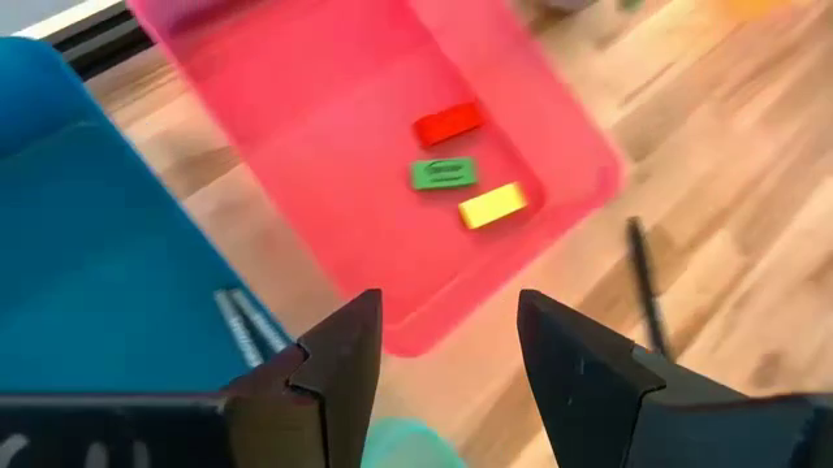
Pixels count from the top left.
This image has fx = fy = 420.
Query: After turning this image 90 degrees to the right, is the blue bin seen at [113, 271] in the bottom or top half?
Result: Top.
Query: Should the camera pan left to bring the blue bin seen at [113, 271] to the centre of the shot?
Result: Yes.
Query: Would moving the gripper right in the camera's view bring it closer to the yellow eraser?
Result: Yes.
